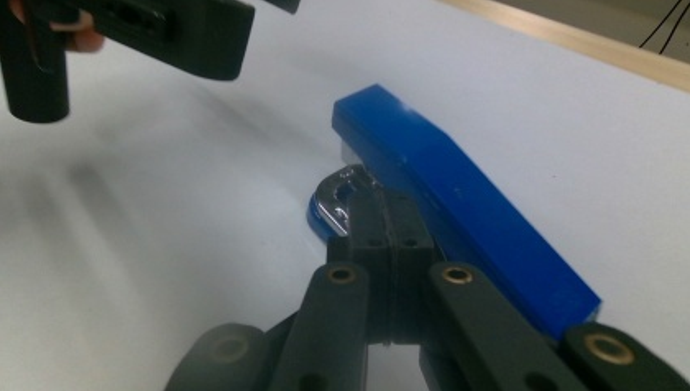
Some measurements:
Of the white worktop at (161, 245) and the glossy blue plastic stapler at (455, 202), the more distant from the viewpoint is the white worktop.
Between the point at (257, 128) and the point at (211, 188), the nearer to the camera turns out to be the point at (211, 188).
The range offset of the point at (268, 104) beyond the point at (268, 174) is 5 cm.
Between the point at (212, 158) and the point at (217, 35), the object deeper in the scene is the point at (212, 158).
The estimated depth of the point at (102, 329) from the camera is 14 cm.
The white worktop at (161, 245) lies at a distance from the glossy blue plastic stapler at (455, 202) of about 13 cm.
